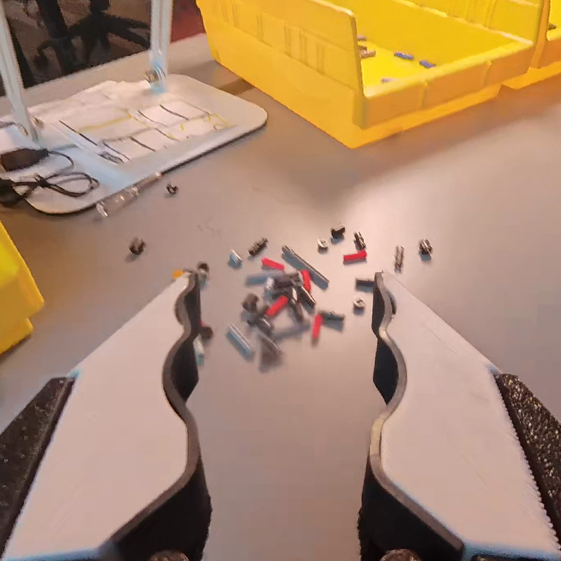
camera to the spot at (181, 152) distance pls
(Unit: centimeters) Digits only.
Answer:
38.8
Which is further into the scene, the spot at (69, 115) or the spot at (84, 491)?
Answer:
spot at (69, 115)
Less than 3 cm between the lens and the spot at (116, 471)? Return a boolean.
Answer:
False
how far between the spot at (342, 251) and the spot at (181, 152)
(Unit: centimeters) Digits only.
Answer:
17.4
